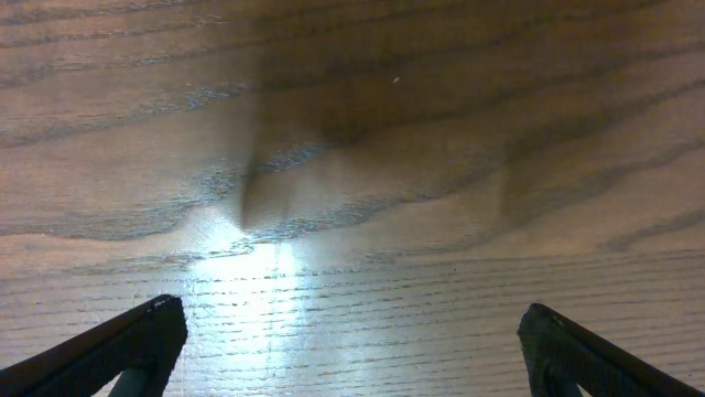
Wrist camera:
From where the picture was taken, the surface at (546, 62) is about 10.8 centimeters away.
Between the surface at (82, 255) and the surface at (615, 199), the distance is 18.9 centimeters.
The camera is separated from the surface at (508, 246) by 12.4 centimeters.
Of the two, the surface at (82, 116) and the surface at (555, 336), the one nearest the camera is the surface at (555, 336).
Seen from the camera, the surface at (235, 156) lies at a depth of 11.8 centimeters.
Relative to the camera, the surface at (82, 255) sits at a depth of 13.0 centimeters.
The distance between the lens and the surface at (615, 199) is 11.9 centimeters.
